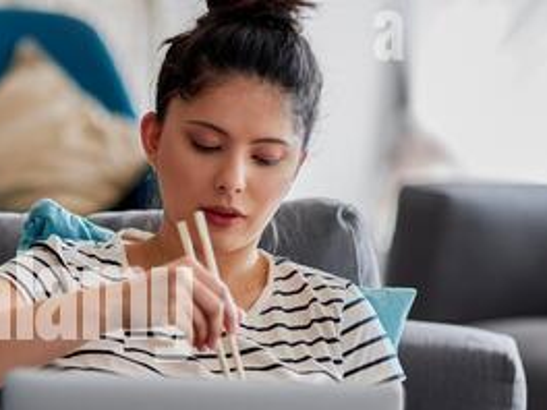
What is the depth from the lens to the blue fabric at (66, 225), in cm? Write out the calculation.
Edges: (17, 245), (114, 234)
Physical size across the view ≈ 16.1 cm
Size in pixels = √((114 − 17)² + (245 − 234)²) = 98 px
Focal length ≈ 2510 px
Distance = focal length × physical size / size in pixels = 2510 × 16.1 / 98 = 412.4 cm
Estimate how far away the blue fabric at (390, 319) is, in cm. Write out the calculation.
Edges: (396, 287), (396, 349)
Physical size across the view ≈ 10.4 cm
Size in pixels = 349 − 287 = 62 px
Distance = focal length × physical size / size in pixels = 2510 × 10.4 / 62 = 421.0 cm
